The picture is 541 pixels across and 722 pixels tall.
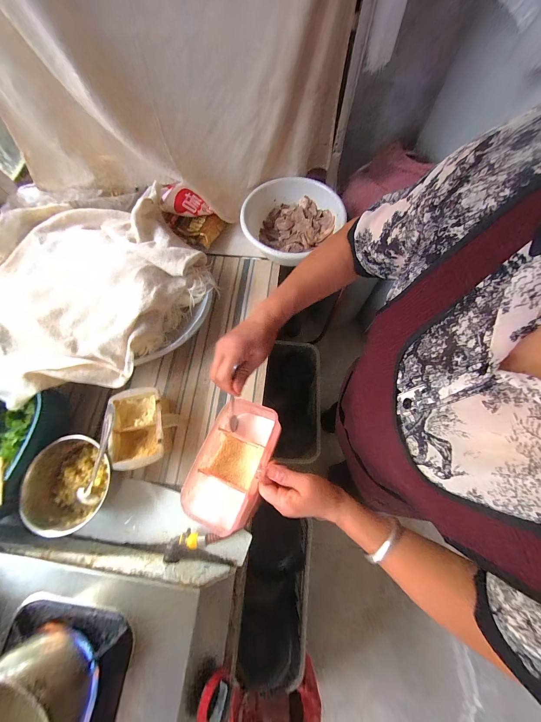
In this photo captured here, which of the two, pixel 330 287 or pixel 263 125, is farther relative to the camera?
pixel 263 125

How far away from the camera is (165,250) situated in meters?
0.528

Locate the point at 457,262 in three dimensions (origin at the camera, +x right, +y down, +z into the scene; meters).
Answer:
(0.159, -0.083, 0.211)

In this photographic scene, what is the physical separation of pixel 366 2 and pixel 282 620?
1373 millimetres

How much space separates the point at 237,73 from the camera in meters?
0.470

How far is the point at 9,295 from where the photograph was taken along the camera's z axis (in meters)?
0.528

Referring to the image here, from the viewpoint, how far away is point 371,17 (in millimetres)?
464

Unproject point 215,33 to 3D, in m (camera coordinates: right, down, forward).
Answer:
(-0.099, -0.587, 0.447)

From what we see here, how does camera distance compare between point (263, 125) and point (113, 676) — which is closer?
point (113, 676)

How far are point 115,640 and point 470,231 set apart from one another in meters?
0.640

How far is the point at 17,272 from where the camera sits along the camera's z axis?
54.0 centimetres

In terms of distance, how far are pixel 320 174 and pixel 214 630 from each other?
3.374ft

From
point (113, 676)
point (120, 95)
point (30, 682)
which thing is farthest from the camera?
point (120, 95)

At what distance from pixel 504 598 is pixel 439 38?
123.5 centimetres

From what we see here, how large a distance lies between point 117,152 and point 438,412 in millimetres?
892

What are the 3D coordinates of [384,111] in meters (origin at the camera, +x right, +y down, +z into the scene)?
(0.389, -0.847, 0.846)

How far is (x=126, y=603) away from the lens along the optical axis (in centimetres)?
36.6

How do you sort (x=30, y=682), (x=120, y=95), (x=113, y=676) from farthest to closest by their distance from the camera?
(x=120, y=95), (x=113, y=676), (x=30, y=682)

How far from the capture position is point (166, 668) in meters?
0.361

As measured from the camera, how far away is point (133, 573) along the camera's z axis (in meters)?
0.388

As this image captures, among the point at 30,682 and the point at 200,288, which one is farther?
the point at 200,288

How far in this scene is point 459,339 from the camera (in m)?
0.209

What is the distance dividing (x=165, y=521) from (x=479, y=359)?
0.572 meters
